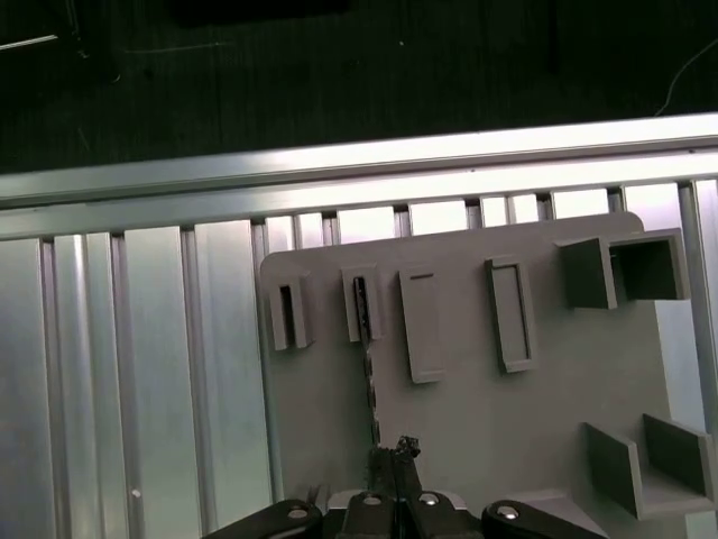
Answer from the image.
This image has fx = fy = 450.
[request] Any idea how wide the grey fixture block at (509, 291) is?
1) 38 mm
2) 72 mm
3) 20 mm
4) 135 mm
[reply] 3)
